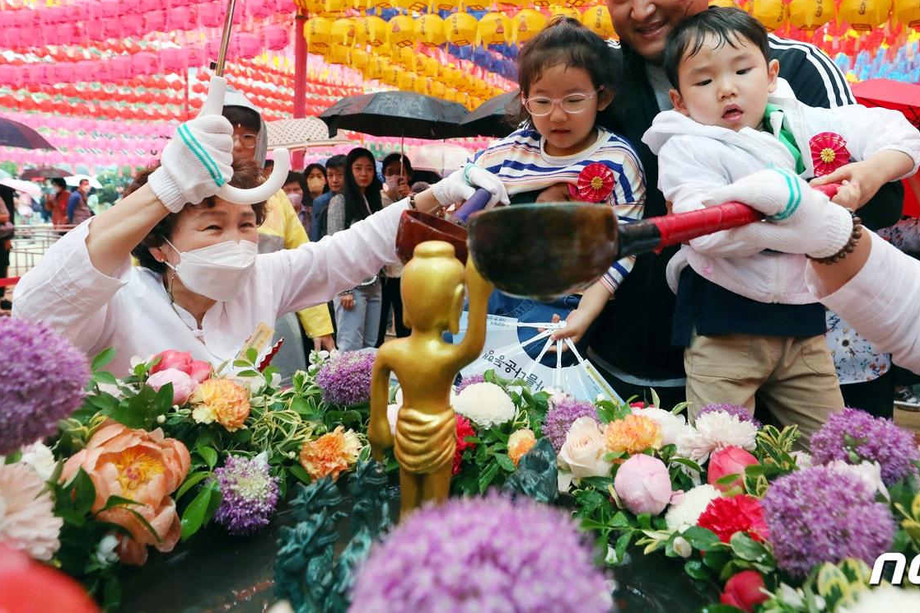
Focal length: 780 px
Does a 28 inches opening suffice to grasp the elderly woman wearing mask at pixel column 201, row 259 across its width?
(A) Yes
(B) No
A
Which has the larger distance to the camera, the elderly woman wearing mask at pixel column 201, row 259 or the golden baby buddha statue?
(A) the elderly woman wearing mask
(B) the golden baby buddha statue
A
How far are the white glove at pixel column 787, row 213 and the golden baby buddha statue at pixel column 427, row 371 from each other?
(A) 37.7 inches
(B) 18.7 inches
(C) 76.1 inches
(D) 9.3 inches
B
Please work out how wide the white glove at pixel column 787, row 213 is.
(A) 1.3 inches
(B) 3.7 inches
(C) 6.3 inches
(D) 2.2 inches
B
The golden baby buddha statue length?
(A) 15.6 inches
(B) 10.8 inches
B
